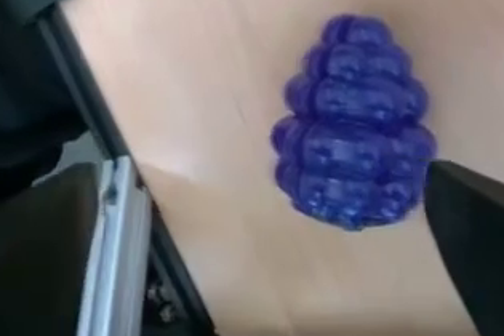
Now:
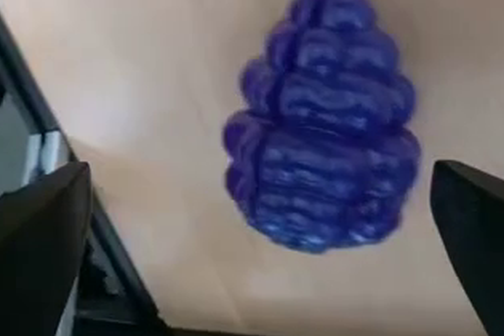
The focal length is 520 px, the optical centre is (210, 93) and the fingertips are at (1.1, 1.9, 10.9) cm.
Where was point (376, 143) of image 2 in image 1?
[397, 132]
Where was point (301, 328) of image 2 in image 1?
[346, 334]
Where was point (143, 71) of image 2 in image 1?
[203, 98]
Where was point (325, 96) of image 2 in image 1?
[352, 96]
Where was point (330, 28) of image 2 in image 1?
[354, 43]
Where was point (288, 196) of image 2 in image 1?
[325, 176]
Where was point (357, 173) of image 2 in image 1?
[382, 156]
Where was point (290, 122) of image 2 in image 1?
[324, 117]
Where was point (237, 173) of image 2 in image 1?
[284, 165]
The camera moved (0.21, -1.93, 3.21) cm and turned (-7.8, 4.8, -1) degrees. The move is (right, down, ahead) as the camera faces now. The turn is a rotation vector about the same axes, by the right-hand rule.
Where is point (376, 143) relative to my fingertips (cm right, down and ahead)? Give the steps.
Match in image 1: (397, 132)
Lens distortion: small
Without the rotation = (397, 132) rotated by (7.8, -4.8, 1) degrees = (349, 64)
Disparity in y = 64 - 143 = -79 px
Pixels from centre = 64 - 93 = -29 px
Depth = (focal length * move down - pixels from centre * move ahead) / disparity = (520 * (-1.93) - (-29) * 3.21) / (-79) = (-1003.6 - (-93.09)) / (-79) = -910.51 / (-79) = 11.5 cm
Right of the camera = (x - centre x) * depth / focal length = (376 - 210) * 11.5 / 520 = 3.7 cm
Down from the camera = (y - centre y) * depth / focal length = (143 - 93) * 11.5 / 520 = 1.1 cm
From the fingertips = (right, down, depth) - fingertips = (3.7, 1.1, 11.5) - (1.1, 1.9, 10.9) = (2.6, -0.8, 0.6) cm
Between the fingers? maybe
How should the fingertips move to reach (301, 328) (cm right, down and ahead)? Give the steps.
Match in image 1: (346, 334)
Lens distortion: small
Without the rotation = (346, 334) rotated by (7.8, -4.8, 1) degrees = (291, 251)
Disparity in y = 251 - 328 = -77 px
Pixels from centre = 251 - 93 = 158 px
Depth = (focal length * move down - pixels from centre * move ahead) / disparity = (520 * (-1.93) - 158 * 3.21) / (-77) = (-1003.6 - 507.18) / (-77) = -1510.78 / (-77) = 19.6 cm
Right of the camera = (x - centre x) * depth / focal length = (301 - 210) * 19.6 / 520 = 3.4 cm
Down from the camera = (y - centre y) * depth / focal length = (328 - 93) * 19.6 / 520 = 8.9 cm
From the fingertips = (right, down, depth) - fingertips = (3.4, 8.9, 19.6) - (1.1, 1.9, 10.9) = (2.3, 7.0, 8.7) cm
Between the fingers? no
